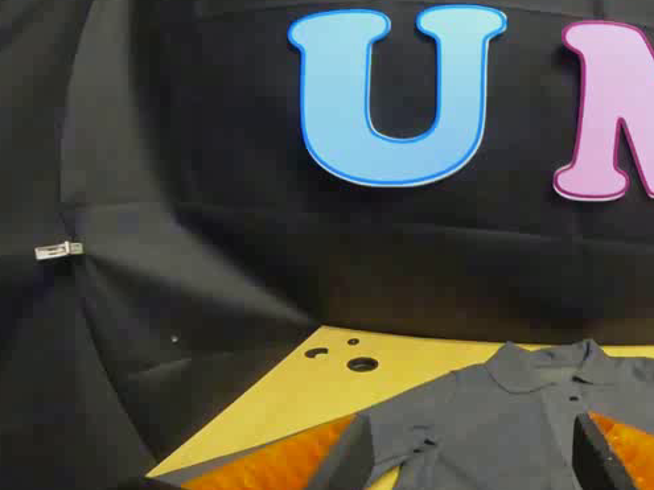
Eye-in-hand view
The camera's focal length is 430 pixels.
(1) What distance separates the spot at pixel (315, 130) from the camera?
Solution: 0.645 metres
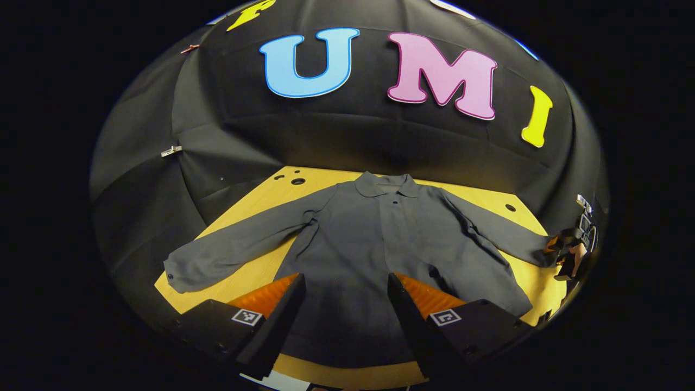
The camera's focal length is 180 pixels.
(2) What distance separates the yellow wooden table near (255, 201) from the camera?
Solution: 0.522 metres
